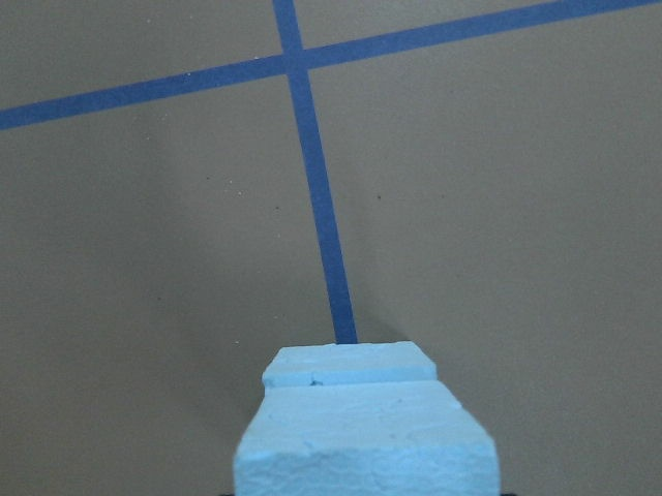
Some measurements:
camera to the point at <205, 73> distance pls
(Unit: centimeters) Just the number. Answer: 23.1
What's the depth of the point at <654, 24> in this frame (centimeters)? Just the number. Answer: 22.6
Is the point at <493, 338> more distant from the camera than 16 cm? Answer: yes
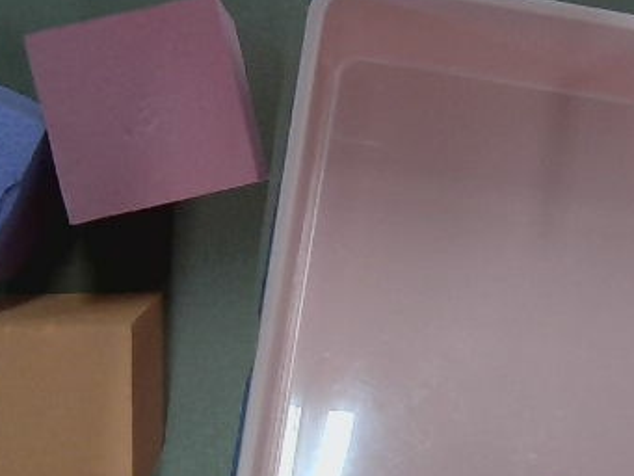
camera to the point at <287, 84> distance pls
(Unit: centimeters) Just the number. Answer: 31.6
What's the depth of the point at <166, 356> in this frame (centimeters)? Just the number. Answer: 32.5
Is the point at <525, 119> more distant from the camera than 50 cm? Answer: no
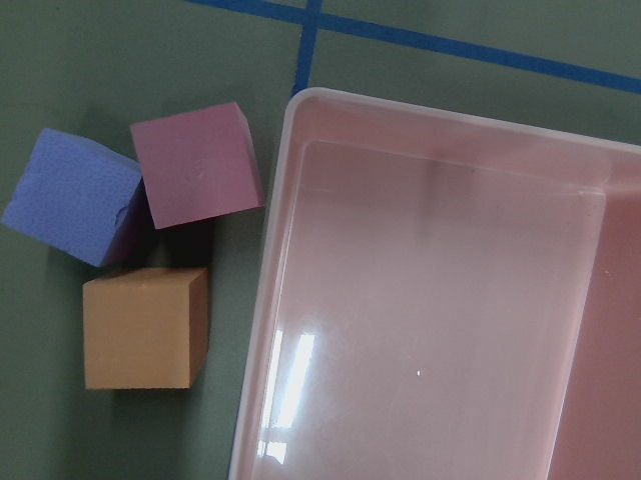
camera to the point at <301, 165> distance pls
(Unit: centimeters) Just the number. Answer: 31.2
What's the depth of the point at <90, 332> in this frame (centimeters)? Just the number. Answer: 25.6
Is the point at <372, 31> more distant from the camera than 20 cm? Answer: yes
